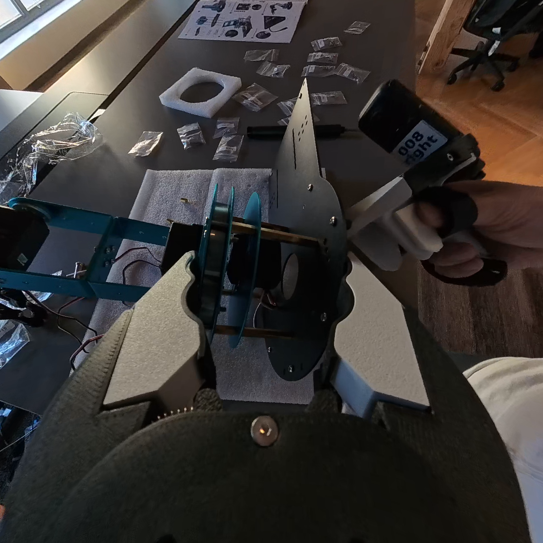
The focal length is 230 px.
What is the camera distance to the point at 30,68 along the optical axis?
2.476 meters

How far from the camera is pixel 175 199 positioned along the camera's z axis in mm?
336

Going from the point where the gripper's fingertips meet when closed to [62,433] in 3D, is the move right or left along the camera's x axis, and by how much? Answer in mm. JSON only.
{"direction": "left", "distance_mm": 49}

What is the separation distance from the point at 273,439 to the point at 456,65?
3.557 meters

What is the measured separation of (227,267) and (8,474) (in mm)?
1784

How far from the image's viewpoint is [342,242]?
12.1 centimetres

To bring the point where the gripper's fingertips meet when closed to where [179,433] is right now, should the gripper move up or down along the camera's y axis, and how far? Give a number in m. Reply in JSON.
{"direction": "down", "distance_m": 0.050}

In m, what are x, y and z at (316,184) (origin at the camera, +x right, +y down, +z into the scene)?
(0.032, -0.062, 0.162)

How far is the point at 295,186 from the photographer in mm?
208

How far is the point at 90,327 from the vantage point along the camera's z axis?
26.2 centimetres

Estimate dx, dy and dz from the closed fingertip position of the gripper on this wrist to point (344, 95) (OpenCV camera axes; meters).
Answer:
(0.136, -0.313, 0.271)

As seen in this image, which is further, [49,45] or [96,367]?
[49,45]

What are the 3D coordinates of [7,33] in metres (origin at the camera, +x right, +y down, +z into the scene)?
(-2.832, -2.550, 2.441)

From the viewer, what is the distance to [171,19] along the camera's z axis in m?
0.618

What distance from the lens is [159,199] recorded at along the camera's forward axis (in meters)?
0.339

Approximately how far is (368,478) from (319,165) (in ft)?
0.551

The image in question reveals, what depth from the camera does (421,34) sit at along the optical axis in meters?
2.567

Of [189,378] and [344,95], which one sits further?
[344,95]

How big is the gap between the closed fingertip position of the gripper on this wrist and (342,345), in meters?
0.091

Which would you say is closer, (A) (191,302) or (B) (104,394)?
(B) (104,394)

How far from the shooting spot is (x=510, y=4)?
5.418 feet

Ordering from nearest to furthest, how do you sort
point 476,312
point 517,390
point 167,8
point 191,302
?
1. point 191,302
2. point 517,390
3. point 167,8
4. point 476,312

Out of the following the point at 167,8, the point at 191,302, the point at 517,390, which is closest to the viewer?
the point at 191,302

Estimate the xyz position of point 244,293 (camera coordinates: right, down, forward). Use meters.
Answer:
(-0.017, 0.014, 0.142)

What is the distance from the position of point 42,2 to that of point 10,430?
4.453m

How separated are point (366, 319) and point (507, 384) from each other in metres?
0.188

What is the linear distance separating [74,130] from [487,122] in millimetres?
2817
